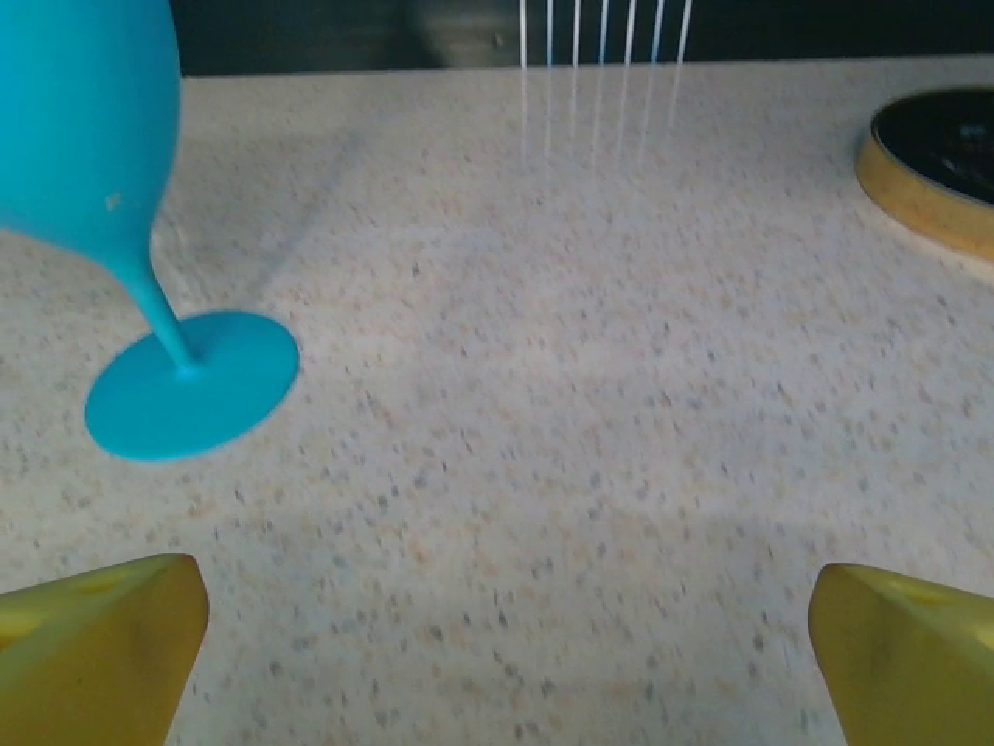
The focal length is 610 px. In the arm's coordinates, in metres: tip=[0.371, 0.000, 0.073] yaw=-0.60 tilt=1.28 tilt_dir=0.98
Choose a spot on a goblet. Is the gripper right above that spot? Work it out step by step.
Goblet: at (87, 69)
Where the gripper would land: (512, 726)
Gap right in the image ~ -0.087 m
Gap up in the image ~ 0.088 m
Image right, in the arm's axes = (cos(yaw), sin(yaw)) = (cos(-0.60), sin(-0.60)) = (0.825, -0.565)
Image up, in the arm's axes = (-sin(yaw), cos(yaw)) = (0.565, 0.825)
Move = gap right * image right + gap up * image up = -0.087 * (0.825, -0.565) + 0.088 * (0.565, 0.825) = (-0.022, 0.122) m
New position = tip + move = (0.371, 0.000) + (-0.022, 0.122) = (0.349, 0.122) m
Distance to move = sqrt((-0.022)**2 + 0.122**2) = 0.124 m
Lined up (within 0.02 m)? 0.124 >= 0.02, so no
